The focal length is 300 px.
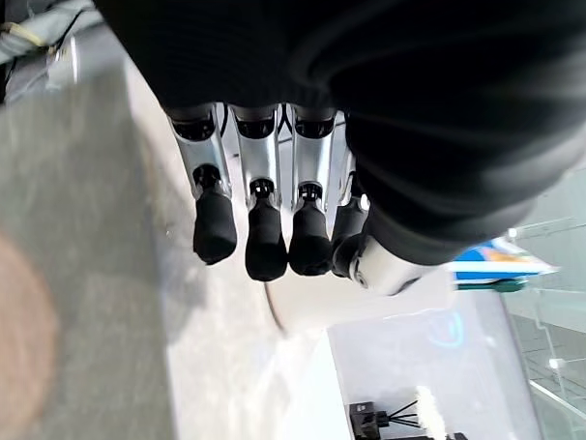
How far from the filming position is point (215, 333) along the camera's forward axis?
0.156 m

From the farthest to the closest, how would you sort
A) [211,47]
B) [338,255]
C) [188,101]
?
[338,255], [188,101], [211,47]

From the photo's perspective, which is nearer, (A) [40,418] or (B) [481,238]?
(B) [481,238]

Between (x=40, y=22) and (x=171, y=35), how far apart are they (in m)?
0.907

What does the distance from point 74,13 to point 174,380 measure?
897mm

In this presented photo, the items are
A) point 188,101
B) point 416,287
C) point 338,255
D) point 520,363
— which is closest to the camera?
point 188,101

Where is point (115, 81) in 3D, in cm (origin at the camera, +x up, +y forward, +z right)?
(7.1, 16.0, -9.2)

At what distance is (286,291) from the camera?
0.242 meters

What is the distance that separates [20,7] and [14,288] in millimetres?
850

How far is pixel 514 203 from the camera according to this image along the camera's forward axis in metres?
0.062

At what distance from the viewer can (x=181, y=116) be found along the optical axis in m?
0.110

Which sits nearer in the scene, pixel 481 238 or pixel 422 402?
pixel 481 238

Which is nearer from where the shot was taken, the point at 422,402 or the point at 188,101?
the point at 188,101

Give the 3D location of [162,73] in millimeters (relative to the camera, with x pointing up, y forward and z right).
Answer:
(37, 80, -33)

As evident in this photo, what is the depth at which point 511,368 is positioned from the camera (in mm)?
513

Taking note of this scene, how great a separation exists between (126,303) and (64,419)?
6.0 centimetres

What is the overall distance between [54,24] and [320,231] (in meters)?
0.906

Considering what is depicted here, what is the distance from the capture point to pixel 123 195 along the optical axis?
0.498 feet

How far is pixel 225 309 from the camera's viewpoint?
0.175 m

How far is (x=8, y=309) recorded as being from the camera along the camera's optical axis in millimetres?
150

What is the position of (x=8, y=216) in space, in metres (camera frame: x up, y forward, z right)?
(0.002, 0.159, -0.149)

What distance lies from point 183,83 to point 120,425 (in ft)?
0.479

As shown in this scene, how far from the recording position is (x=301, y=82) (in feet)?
0.236
